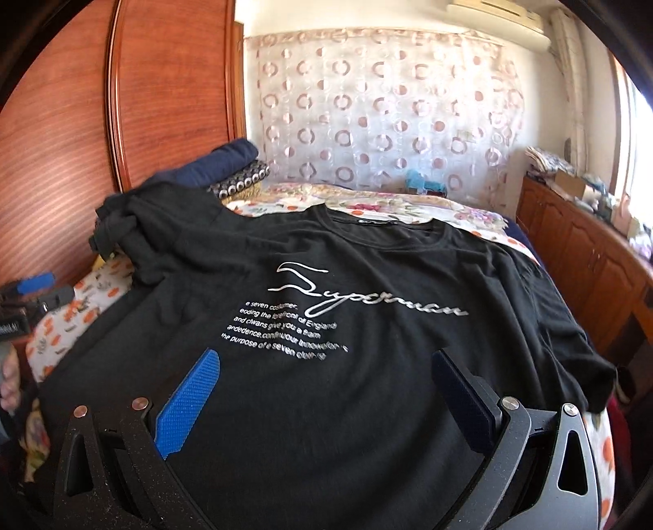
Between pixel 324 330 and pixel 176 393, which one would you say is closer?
pixel 176 393

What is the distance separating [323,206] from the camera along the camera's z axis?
0.389 meters

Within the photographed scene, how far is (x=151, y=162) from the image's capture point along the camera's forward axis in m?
0.717

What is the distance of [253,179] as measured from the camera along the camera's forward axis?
16.10 inches

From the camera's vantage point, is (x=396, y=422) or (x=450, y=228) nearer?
(x=396, y=422)

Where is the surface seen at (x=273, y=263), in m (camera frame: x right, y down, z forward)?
(-0.053, -0.022, 0.271)

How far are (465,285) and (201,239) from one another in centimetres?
30.3

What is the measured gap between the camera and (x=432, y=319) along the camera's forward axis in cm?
19.6

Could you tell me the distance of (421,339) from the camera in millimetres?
179

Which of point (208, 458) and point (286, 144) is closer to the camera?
point (208, 458)

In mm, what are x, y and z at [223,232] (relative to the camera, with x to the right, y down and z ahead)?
(-127, -67, 303)

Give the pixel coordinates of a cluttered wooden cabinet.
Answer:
(583,249)

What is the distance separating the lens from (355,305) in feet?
0.700

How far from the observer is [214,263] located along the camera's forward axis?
26.1 cm

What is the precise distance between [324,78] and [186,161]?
1419mm

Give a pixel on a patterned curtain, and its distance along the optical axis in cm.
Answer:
[387, 114], 157.4 cm

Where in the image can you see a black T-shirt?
(326, 285)

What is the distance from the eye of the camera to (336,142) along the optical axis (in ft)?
5.958

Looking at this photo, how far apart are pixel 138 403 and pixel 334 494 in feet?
0.329

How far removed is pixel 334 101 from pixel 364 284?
6.595 ft
